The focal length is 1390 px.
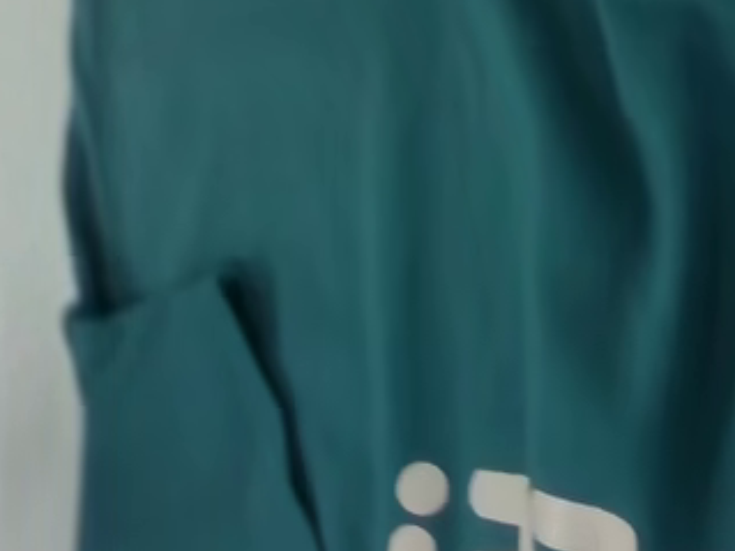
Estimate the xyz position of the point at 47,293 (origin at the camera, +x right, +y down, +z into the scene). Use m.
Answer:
(-0.115, 0.006, 0.513)

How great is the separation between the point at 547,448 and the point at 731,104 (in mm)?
88

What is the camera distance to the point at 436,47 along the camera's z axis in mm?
361

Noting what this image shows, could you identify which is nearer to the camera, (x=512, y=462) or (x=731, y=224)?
(x=731, y=224)

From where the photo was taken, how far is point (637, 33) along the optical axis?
12.03 inches

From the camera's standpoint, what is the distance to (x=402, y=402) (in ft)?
1.206

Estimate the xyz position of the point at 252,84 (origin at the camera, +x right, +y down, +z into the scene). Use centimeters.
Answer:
(-3.4, -5.7, 41.9)

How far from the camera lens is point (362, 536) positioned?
1.244ft

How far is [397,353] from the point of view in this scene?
1.210 ft

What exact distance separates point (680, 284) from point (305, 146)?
0.139 metres

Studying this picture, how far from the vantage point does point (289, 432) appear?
40.4 cm

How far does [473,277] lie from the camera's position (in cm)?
35.1

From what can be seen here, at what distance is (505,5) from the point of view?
333 millimetres

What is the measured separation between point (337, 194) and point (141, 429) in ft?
0.368

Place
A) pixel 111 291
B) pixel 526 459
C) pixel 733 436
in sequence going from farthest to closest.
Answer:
1. pixel 111 291
2. pixel 526 459
3. pixel 733 436

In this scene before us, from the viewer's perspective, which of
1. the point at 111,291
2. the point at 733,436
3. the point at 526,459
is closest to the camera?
the point at 733,436

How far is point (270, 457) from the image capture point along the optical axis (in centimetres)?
40.6

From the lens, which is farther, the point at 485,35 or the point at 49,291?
the point at 49,291

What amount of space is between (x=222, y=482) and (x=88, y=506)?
0.067m

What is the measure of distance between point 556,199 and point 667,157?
0.095ft

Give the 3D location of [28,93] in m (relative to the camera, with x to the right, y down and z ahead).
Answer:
(-0.124, -0.067, 0.525)

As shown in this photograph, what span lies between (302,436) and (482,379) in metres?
0.072

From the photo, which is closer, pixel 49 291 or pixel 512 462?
pixel 512 462
